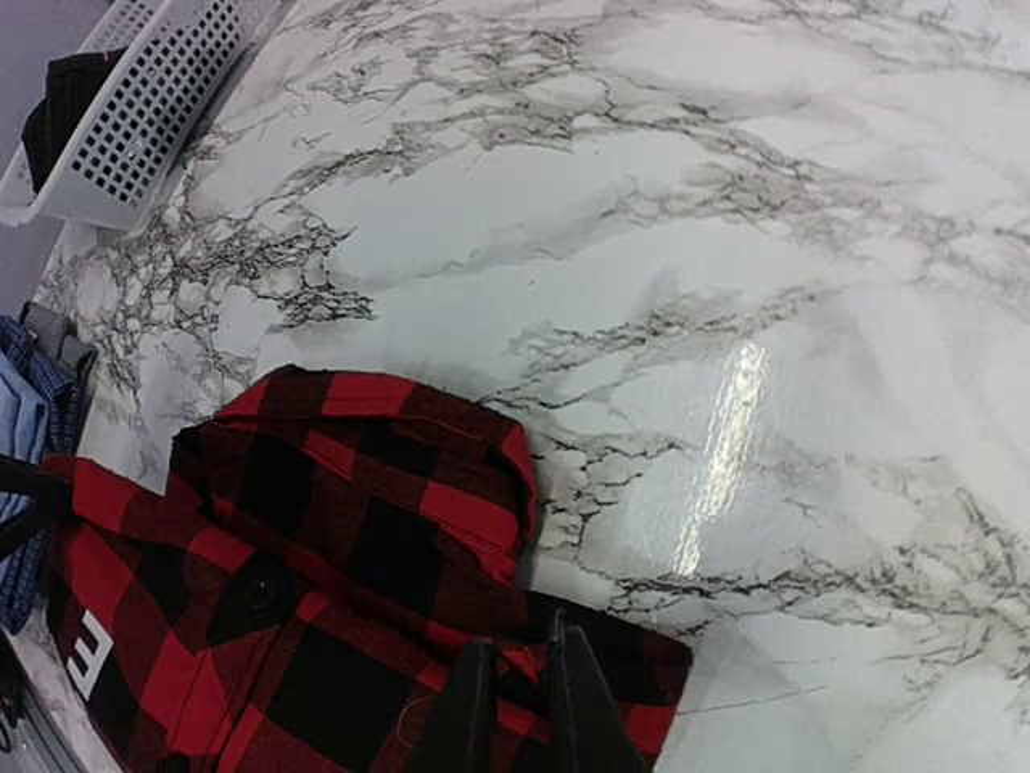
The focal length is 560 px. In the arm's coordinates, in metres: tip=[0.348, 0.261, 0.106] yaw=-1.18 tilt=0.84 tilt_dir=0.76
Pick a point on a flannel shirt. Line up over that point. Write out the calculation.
Flannel shirt: at (269, 615)
Spot straight below the gripper: (611, 611)
Gap right in the image: about -0.105 m
Gap up in the image: about -0.002 m
Image right, in the arm's axes = (cos(yaw), sin(yaw)) = (cos(-1.18), sin(-1.18)) = (0.381, -0.925)
Image up, in the arm's axes = (-sin(yaw), cos(yaw)) = (0.925, 0.381)
Move = gap right * image right + gap up * image up = -0.105 * (0.381, -0.925) + (-0.002) * (0.925, 0.381) = (-0.042, 0.096) m
New position = tip + move = (0.348, 0.261) + (-0.042, 0.096) = (0.306, 0.357) m
Length of the move = sqrt((-0.042)^2 + 0.096^2) = 0.105 m
Lined up already (within 0.02 m)? 0.105 >= 0.02, so no
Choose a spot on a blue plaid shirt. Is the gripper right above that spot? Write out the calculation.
Blue plaid shirt: at (52, 379)
Spot straight below the gripper: (611, 611)
Gap right in the image: about -0.395 m
Gap up in the image: about 0.129 m
Image right, in the arm's axes = (cos(yaw), sin(yaw)) = (cos(-1.18), sin(-1.18)) = (0.381, -0.925)
Image up, in the arm's axes = (-sin(yaw), cos(yaw)) = (0.925, 0.381)
Move = gap right * image right + gap up * image up = -0.395 * (0.381, -0.925) + 0.129 * (0.925, 0.381) = (-0.031, 0.415) m
New position = tip + move = (0.348, 0.261) + (-0.031, 0.415) = (0.317, 0.676) m
Length of the move = sqrt((-0.031)^2 + 0.415^2) = 0.416 m
Lined up (within 0.02 m)? 0.416 >= 0.02, so no
